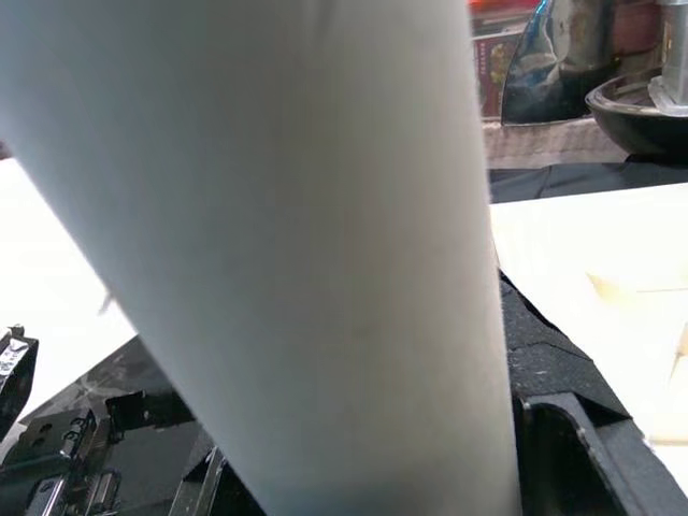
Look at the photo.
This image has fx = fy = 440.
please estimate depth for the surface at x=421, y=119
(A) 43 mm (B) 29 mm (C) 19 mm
A

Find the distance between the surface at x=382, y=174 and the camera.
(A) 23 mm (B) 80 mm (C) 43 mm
C

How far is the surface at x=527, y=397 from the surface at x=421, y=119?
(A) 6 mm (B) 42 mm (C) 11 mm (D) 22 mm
B

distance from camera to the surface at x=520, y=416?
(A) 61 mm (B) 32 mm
A

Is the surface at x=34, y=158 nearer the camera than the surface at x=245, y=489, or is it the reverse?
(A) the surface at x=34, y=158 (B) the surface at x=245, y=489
A

